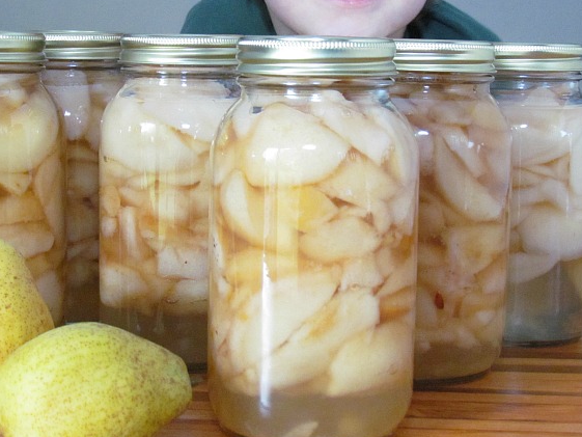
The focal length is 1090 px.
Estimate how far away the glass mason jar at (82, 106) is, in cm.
80.2
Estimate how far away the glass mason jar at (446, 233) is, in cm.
72.9
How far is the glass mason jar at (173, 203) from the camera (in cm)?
72.2
